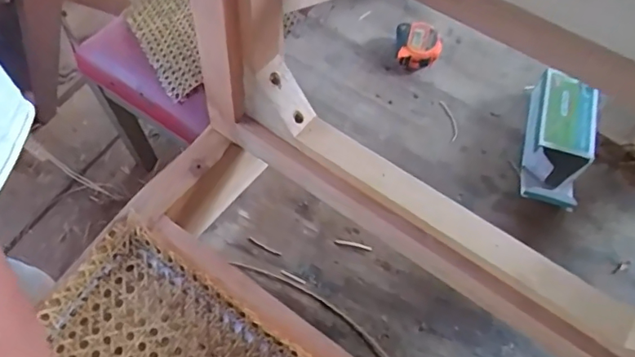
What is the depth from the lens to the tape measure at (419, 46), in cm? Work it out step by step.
Opposite edges: (417, 21), (417, 70)
Actual size parallel to the image plane ≈ 6.3 cm
Apparent size = 70 - 21 = 49 px
Focal length ≈ 520 px
Distance from the camera = focal length * actual size / apparent size = 520 * 6.3 / 49 = 66.9 cm
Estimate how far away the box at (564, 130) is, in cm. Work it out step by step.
Opposite edges: (568, 75), (549, 203)
Actual size parallel to the image plane ≈ 15.5 cm
Apparent size = sqrt((568 - 549)^2 + (203 - 75)^2) = 129 px
Distance from the camera = focal length * actual size / apparent size = 520 * 15.5 / 129 = 62.5 cm
